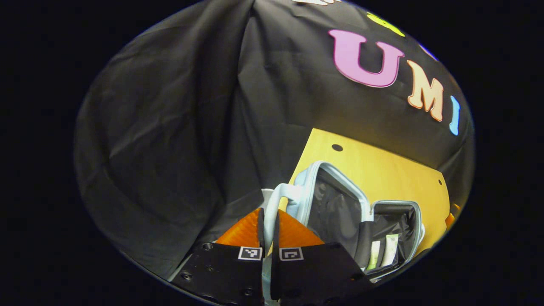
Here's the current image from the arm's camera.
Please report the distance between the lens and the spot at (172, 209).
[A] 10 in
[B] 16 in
[B]
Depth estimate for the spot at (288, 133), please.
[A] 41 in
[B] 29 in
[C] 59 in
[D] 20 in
[B]
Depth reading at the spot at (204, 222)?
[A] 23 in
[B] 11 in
[A]
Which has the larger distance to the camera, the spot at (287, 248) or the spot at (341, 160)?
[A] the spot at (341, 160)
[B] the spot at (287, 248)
[A]
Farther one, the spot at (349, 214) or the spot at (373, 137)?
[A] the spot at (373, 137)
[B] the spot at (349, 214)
[A]
